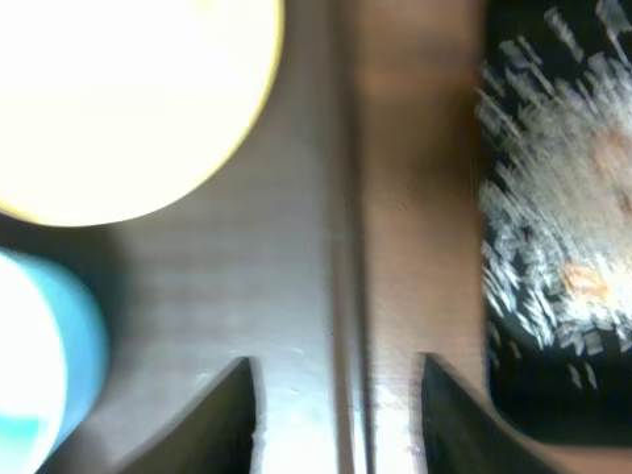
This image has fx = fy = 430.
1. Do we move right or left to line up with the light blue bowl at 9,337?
left
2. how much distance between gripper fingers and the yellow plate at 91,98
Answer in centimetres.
about 20.5 centimetres
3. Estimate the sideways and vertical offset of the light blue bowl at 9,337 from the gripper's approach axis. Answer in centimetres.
left by 17.4 centimetres / down by 7.5 centimetres
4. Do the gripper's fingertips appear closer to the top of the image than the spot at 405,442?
yes
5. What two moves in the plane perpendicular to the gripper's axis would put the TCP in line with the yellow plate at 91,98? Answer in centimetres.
left by 12.4 centimetres / up by 4.5 centimetres
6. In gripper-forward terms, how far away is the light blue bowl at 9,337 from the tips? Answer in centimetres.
about 11.3 centimetres
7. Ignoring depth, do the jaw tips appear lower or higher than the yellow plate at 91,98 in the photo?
lower
